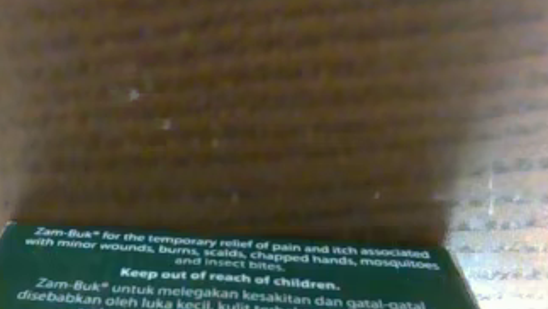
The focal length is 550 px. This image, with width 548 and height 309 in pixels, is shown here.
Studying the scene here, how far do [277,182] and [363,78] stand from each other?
0.69 inches

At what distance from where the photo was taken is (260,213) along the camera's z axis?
0.078 meters

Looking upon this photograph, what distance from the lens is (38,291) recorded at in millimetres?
63

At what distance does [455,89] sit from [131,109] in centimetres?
4.0

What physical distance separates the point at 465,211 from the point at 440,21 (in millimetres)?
28

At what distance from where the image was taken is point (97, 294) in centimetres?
6.4

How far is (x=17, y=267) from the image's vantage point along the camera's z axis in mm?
66

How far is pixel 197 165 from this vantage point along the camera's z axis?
0.073 meters

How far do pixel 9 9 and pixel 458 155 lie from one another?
5.8cm

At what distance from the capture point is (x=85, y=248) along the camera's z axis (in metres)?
0.071

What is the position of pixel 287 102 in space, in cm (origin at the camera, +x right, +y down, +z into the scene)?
(0.1, -0.6, 7.0)

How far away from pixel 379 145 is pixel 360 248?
0.016 metres

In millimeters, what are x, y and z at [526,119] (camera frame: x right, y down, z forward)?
(31, -4, 74)

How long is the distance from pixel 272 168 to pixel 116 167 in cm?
2.1

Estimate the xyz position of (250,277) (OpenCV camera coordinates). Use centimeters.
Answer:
(-0.3, 1.6, 7.0)

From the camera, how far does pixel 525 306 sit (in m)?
0.091

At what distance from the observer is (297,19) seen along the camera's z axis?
0.211 ft

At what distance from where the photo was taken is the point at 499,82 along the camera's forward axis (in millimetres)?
71
